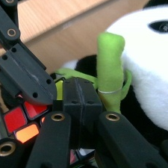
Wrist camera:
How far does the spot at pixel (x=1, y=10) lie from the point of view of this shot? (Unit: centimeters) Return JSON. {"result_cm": 9.9}
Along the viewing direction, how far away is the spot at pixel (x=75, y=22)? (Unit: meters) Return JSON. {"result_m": 0.369}
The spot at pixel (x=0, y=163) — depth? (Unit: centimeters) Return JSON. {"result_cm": 4.4}
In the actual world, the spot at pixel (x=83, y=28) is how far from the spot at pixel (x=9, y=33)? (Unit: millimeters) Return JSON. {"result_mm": 276}
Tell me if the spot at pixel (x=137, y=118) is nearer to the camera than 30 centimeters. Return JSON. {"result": true}
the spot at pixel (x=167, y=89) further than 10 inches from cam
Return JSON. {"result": false}
